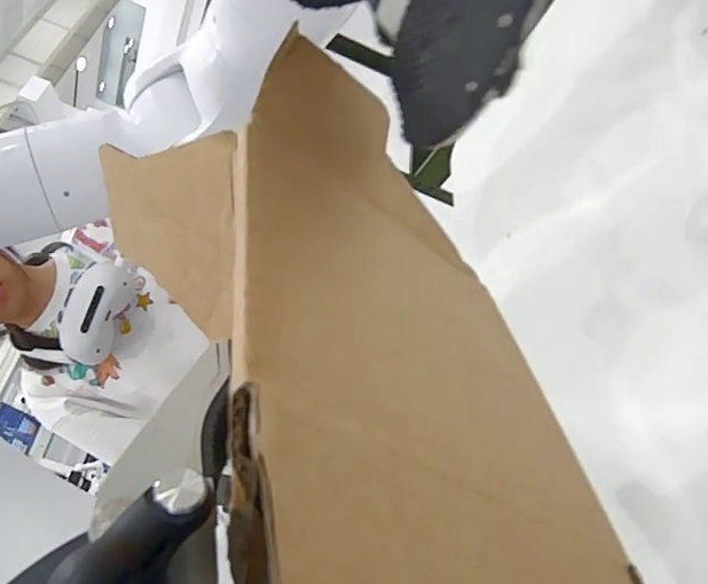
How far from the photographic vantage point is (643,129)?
0.343m

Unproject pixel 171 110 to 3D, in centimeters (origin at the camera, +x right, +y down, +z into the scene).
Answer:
(-14.2, -14.4, 41.2)

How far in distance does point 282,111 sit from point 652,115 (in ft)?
0.960

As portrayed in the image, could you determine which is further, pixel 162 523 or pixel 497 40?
pixel 497 40

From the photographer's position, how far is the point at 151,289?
843mm

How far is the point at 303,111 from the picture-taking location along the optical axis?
0.419 feet

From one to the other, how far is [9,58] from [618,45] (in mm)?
6419

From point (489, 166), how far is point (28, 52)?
248.50 inches

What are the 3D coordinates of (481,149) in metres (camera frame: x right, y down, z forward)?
(0.115, -0.135, 0.532)

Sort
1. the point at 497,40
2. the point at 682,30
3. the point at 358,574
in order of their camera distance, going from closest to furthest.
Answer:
the point at 358,574 → the point at 497,40 → the point at 682,30

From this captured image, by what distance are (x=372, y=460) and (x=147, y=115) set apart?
42.6 centimetres

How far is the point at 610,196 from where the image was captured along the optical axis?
0.352 meters

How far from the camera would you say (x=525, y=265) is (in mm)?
413

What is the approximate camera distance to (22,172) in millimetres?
421

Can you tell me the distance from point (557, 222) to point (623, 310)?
0.097 meters

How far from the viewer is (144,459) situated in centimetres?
8.7

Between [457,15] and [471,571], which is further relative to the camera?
[457,15]

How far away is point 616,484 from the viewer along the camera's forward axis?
281 millimetres

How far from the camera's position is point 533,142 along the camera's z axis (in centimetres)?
45.3

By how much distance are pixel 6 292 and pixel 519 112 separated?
0.730 metres

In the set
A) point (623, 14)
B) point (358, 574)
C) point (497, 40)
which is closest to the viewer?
point (358, 574)

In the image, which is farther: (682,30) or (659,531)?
(682,30)

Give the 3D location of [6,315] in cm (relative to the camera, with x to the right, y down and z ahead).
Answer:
(-53.8, 2.9, 76.7)
